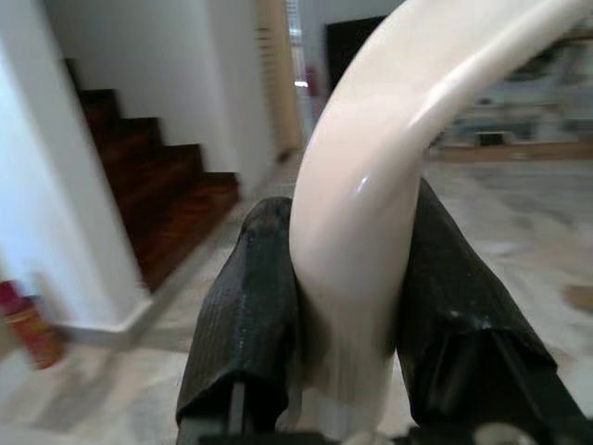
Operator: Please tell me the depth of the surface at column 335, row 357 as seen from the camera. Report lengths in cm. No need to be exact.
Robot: It's roughly 7 centimeters from the lens.
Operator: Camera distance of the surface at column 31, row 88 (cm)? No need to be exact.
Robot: I'd say 90 centimeters.
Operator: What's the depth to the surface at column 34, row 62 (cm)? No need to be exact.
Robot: 90 centimeters or so.
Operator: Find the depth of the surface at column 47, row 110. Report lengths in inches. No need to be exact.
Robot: It's roughly 37 inches from the lens.
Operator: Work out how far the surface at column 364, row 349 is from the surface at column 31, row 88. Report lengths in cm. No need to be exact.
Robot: Close to 111 centimeters.
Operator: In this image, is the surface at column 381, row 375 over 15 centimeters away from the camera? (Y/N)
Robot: N
